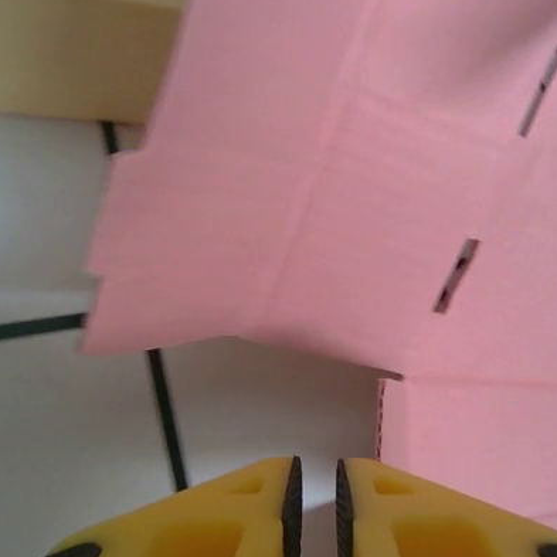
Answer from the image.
- How far left or right, up or down, and forward or back must the fingertips move to reach the yellow cardboard box at [57, 27] in metres? Roughly is fine. Return JSON. Positive means right and up and forward.
- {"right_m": -0.06, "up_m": 0.07, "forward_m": 0.06}
